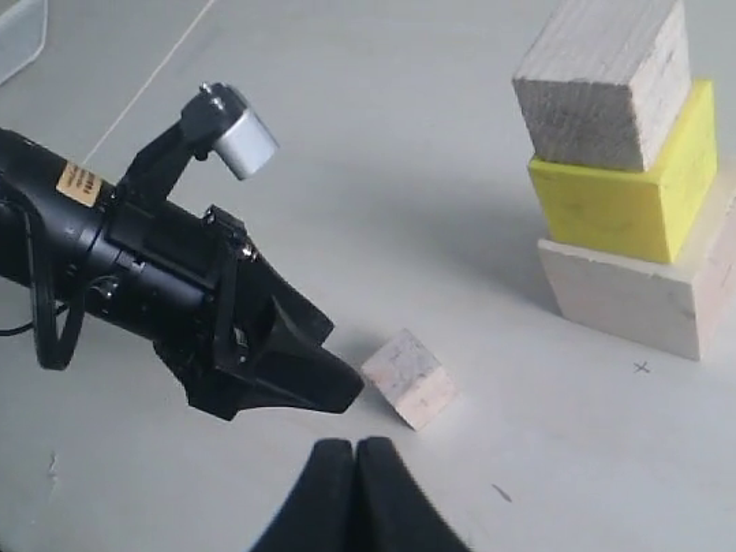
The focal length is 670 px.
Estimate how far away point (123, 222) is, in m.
0.310
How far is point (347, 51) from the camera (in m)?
0.694
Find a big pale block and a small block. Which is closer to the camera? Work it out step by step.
Big pale block: pixel (658, 306), depth: about 34.7 cm
Small block: pixel (404, 369), depth: about 41.0 cm
Comparison: 34.7 < 41.0
Closer: big pale block
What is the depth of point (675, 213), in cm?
30.8
